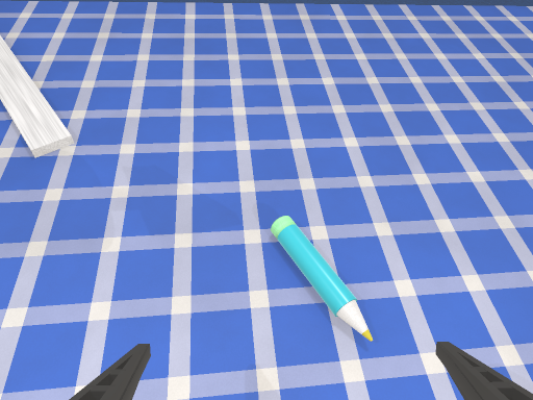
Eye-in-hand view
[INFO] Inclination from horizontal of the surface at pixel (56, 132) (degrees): 0
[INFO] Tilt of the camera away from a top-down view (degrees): 41
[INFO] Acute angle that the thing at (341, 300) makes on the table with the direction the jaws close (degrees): 59
